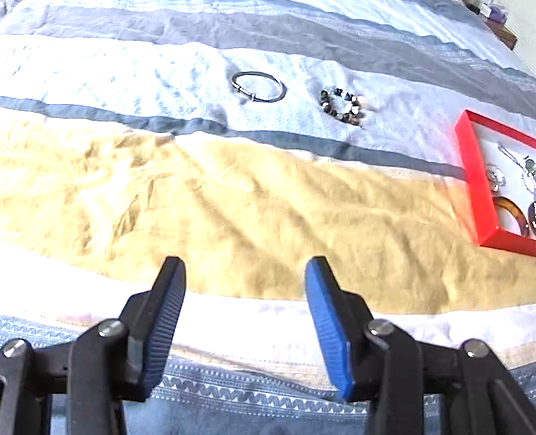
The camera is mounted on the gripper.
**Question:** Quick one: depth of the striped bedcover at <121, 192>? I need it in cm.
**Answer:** About 27.8 cm

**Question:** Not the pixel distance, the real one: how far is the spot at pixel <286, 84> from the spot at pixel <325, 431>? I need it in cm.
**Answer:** About 39.1 cm

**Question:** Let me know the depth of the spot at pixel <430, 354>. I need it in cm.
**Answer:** About 7.2 cm

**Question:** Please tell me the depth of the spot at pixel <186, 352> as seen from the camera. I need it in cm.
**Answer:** About 21.0 cm

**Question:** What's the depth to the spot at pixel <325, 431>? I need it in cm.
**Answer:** About 19.1 cm

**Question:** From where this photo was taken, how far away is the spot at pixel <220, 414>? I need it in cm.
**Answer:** About 17.7 cm

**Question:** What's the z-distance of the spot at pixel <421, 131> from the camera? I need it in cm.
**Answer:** About 40.7 cm

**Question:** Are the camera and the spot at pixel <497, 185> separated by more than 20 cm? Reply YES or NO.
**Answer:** YES

